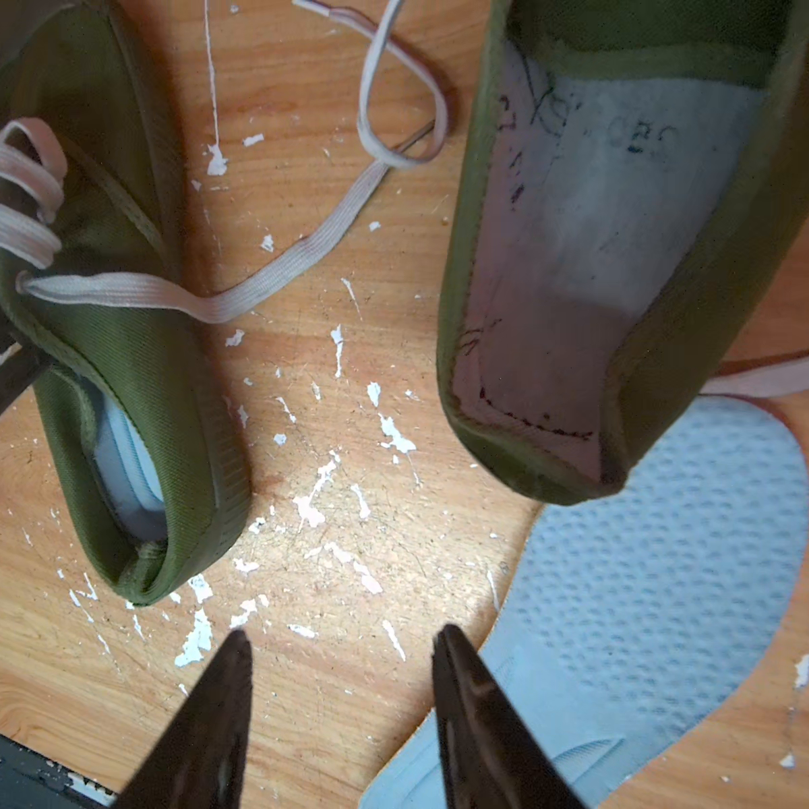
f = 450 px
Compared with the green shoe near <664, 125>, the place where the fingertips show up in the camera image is lower.
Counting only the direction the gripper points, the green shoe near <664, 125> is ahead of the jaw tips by 4.0 in.
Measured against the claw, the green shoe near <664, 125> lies right.
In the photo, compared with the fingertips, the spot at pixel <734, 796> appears lower.
